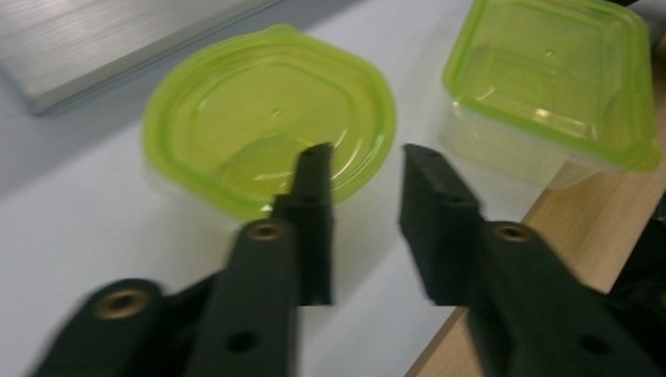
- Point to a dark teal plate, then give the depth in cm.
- not in this picture
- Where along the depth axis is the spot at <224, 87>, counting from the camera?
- 18.6 centimetres
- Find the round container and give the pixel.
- <270, 120>
